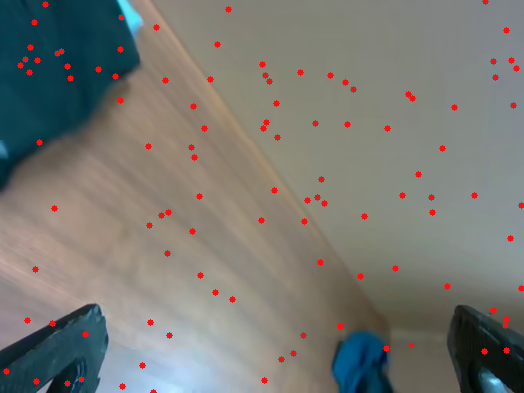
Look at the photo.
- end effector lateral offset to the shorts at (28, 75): Left: 0.184 metres
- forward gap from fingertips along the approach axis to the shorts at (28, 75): 0.199 metres
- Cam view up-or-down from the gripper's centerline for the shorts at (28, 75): Up
